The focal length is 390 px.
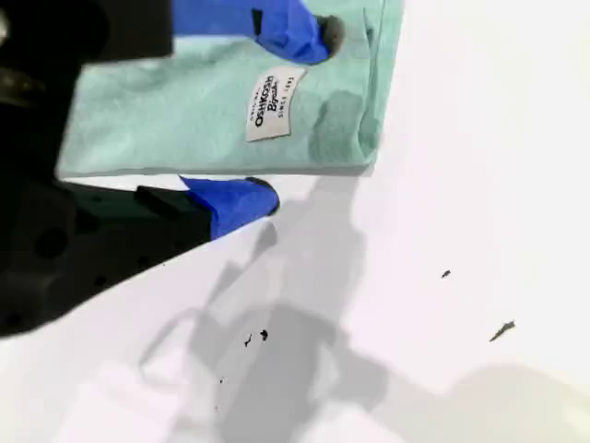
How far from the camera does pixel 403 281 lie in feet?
0.385

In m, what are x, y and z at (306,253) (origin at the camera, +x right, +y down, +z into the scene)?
(-0.003, 0.015, 0.135)

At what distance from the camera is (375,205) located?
0.417ft

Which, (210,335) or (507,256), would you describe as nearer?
(507,256)

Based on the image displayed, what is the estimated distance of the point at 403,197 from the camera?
0.123 metres

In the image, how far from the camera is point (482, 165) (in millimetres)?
114

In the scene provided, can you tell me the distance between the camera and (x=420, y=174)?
4.79 inches

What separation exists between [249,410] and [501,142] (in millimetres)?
121

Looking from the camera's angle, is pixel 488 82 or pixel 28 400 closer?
pixel 488 82

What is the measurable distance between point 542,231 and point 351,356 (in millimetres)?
66

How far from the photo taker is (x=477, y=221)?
0.364 ft

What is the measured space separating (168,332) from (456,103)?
0.138 metres

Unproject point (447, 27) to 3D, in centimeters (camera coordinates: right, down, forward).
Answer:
(4.1, -6.4, 12.7)

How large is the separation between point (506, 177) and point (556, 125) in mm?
19

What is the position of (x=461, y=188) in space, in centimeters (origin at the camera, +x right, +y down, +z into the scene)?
(4.2, -0.8, 11.5)

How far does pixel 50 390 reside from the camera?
0.599ft

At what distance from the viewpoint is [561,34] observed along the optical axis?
11.1cm

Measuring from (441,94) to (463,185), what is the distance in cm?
3.3

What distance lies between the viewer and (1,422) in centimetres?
19.4

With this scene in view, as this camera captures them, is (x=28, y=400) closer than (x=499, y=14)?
No

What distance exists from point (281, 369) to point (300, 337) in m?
0.013
